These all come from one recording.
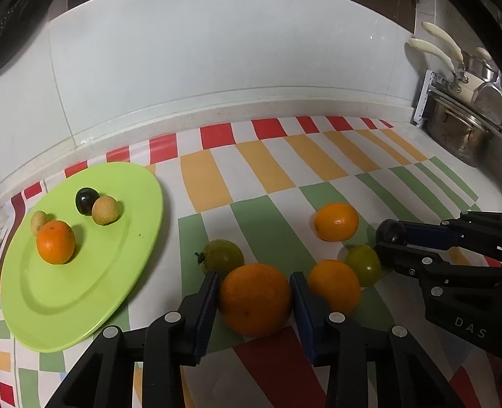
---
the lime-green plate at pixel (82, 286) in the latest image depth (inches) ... 4.8
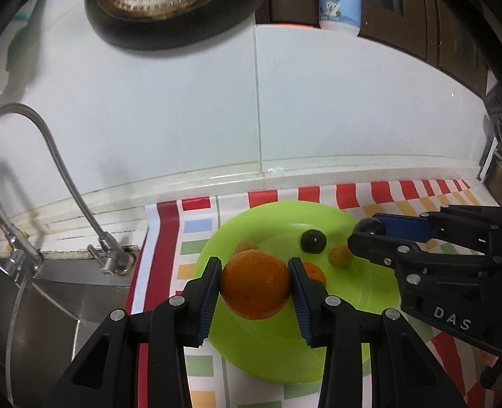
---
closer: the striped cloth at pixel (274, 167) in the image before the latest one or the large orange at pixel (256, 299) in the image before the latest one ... large orange
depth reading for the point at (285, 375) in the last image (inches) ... 4.7
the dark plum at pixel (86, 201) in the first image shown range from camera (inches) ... 6.5
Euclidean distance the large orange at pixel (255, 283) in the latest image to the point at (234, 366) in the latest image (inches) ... 4.6
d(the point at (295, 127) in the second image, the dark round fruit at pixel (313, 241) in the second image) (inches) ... 5.9
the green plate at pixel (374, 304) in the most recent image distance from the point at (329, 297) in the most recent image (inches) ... 5.5
